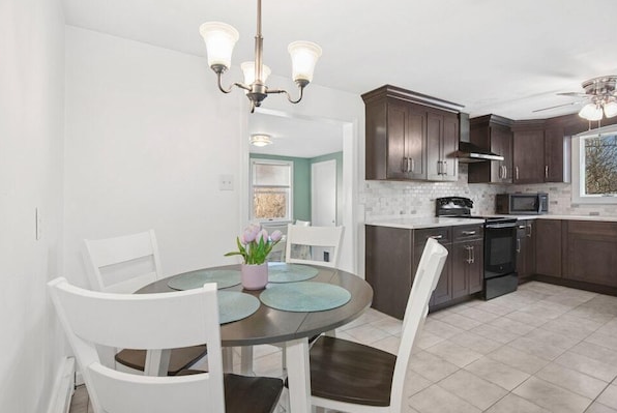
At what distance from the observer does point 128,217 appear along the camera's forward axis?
7.28 feet

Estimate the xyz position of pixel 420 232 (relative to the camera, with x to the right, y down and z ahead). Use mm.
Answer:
(1084, 249, 3012)

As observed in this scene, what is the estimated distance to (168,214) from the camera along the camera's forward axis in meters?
2.36

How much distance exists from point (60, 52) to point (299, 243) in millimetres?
1854

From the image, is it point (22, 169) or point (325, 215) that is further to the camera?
point (325, 215)

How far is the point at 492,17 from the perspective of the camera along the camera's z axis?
6.34 ft

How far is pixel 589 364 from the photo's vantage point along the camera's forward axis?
219 cm

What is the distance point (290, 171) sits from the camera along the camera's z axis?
728cm

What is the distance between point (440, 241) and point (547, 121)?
9.55ft

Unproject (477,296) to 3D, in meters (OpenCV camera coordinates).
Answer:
(2.00, 1.06, 3.69)

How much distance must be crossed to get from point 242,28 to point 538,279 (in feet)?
16.2

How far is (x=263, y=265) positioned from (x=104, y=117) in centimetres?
163

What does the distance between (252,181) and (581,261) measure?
557 centimetres

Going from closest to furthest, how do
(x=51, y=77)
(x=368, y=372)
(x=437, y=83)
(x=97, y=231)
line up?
(x=368, y=372) → (x=51, y=77) → (x=97, y=231) → (x=437, y=83)

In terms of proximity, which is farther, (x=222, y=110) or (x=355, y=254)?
(x=355, y=254)

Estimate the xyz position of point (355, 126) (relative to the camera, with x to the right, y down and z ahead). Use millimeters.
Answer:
(504, -852, 3334)

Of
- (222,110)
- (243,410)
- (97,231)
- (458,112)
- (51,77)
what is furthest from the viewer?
(458,112)

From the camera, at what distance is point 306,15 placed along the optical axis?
1930mm

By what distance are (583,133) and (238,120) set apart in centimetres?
423

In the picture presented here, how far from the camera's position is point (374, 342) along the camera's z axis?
8.51 ft

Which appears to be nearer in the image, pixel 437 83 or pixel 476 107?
pixel 437 83

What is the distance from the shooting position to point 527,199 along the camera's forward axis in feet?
15.2

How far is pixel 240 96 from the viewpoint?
260cm
